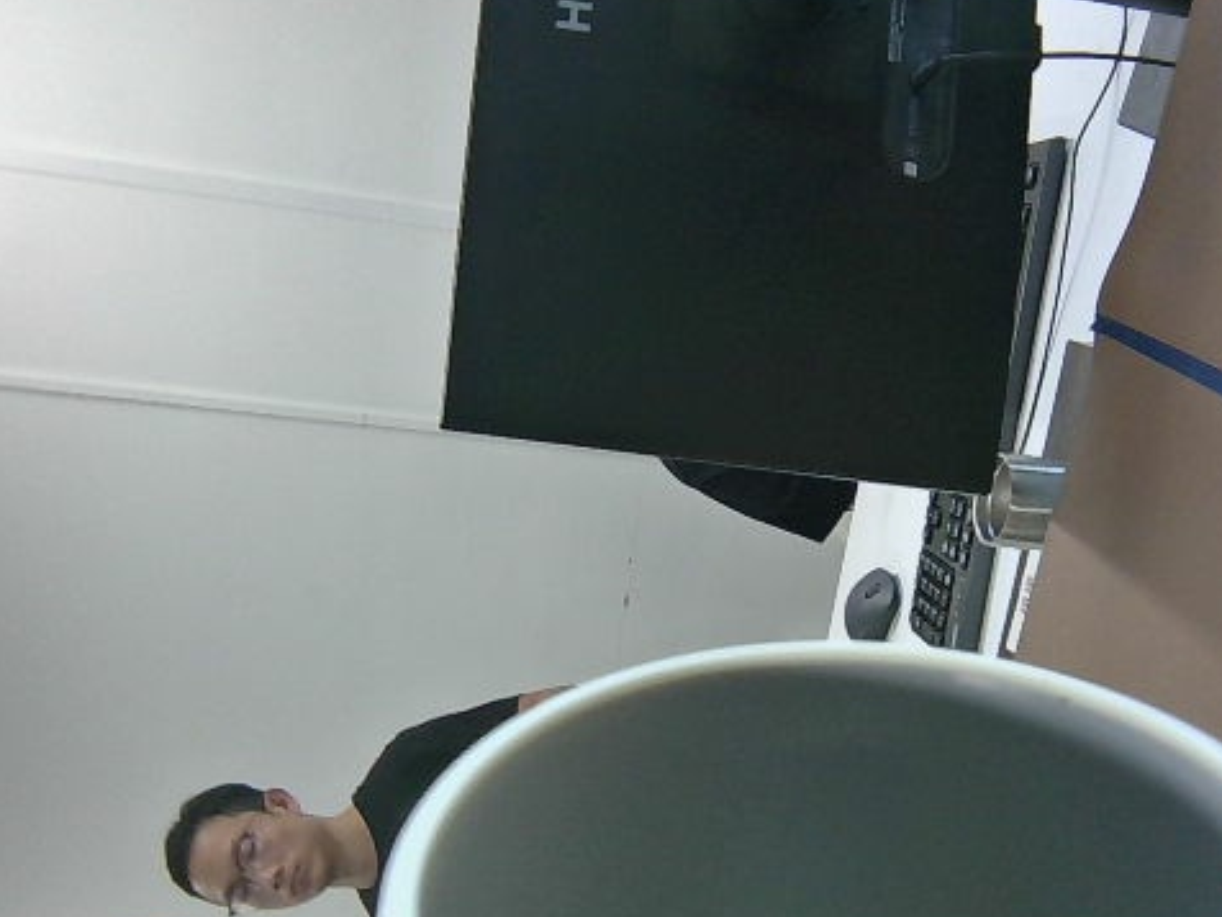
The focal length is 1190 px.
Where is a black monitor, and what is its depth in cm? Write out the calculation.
Location: (743, 242)
Endpoints: (464, 183), (1019, 236)
Apparent size = √((1019 - 464)² + (236 - 183)²) = 558 px
True size ≈ 31.5 cm
Distance = focal length × true size / apparent size = 1190 × 31.5 / 558 = 67.2 cm
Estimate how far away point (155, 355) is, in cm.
245.6
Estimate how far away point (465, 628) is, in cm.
269.3
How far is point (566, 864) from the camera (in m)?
0.13
